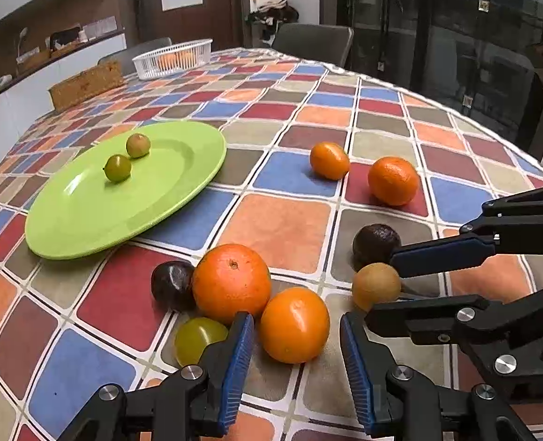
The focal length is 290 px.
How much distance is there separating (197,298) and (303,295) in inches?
2.00

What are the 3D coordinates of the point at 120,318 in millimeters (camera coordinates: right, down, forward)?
(-93, 56, 149)

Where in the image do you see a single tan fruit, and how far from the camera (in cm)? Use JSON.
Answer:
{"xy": [376, 286], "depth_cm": 13.0}

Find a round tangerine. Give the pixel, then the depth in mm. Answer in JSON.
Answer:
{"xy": [394, 180], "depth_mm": 190}

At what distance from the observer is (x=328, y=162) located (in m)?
0.23

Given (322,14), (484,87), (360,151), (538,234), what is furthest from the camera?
(322,14)

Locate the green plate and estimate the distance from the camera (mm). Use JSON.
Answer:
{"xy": [81, 228], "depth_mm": 209}

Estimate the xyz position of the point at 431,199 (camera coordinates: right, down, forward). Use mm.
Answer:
(133, -20, 213)

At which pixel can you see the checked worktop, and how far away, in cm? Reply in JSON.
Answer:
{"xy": [294, 228], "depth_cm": 19.5}

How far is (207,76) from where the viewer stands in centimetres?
61.6

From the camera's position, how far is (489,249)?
10.9 cm

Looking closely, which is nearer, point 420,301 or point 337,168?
point 420,301

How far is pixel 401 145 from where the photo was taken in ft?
0.95

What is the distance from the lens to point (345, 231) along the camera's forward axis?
19.0 centimetres

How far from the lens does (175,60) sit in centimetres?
68.8

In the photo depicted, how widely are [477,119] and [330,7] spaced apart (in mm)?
1213

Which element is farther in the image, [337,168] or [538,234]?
[337,168]

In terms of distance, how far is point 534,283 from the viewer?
0.14 meters

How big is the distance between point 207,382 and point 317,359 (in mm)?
70

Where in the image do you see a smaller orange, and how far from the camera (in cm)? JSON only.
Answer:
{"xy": [294, 325], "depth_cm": 11.3}

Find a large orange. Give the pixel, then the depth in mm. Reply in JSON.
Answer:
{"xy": [232, 282], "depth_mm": 128}

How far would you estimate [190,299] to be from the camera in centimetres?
14.6

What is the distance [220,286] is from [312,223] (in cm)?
9.2
